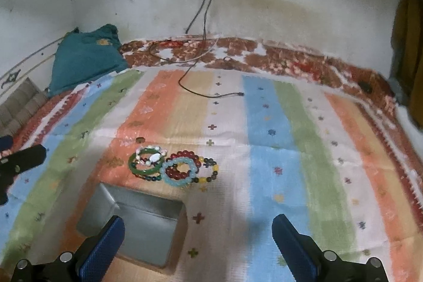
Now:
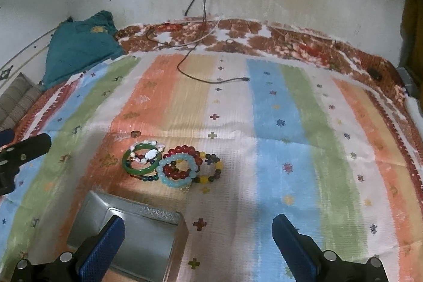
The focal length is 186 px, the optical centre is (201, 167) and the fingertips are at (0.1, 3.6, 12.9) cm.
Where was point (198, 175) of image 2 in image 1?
[197, 176]
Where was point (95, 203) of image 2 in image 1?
[103, 197]
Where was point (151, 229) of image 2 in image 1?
[154, 221]
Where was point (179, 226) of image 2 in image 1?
[180, 220]
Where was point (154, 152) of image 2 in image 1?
[157, 156]
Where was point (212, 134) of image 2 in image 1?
[210, 141]
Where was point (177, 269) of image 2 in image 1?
[177, 258]
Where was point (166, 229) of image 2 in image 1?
[167, 222]
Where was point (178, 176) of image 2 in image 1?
[179, 176]
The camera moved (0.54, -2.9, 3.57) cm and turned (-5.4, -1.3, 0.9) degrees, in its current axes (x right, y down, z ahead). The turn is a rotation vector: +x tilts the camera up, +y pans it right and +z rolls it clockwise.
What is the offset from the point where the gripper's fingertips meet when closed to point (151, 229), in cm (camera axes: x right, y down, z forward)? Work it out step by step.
In image 1: (154, 221)
Lens distortion: small
Corrected for the turn = (154, 221) rotated by (5.4, 1.3, -0.9) degrees = (160, 203)
Parallax in y = 203 - 229 = -26 px
Pixels from centre = 203 - 167 = 36 px
Depth = (focal length · move down - pixels from centre · move ahead) / parallax = (186 · (-2.9) - 36 · 3.57) / (-26) = (-539.4 - 128.52) / (-26) = -667.92 / (-26) = 25.7 cm
Right of the camera ≈ -7.3 cm
Down from the camera ≈ 9.0 cm
Offset = (right, down, depth) - fingertips = (-7.3, 9.0, 25.7) - (0.1, 3.6, 12.9) = (-7.4, 5.4, 12.8) cm
Would closing now pinch that exact spot? no
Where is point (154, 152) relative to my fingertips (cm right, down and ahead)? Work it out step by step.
In image 1: (157, 156)
Lens distortion: small
Corrected for the turn = (157, 156) rotated by (5.4, 1.3, -0.9) degrees = (161, 139)
Parallax in y = 139 - 152 = -13 px
Pixels from centre = 139 - 167 = -28 px
Depth = (focal length · move down - pixels from centre · move ahead) / parallax = (186 · (-2.9) - (-28) · 3.57) / (-13) = (-539.4 - (-99.96)) / (-13) = -439.44 / (-13) = 33.8 cm
Right of the camera ≈ -8.8 cm
Down from the camera ≈ -2.9 cm
Offset = (right, down, depth) - fingertips = (-8.8, -2.9, 33.8) - (0.1, 3.6, 12.9) = (-8.9, -6.5, 20.9) cm
Would closing now pinch that exact spot? no
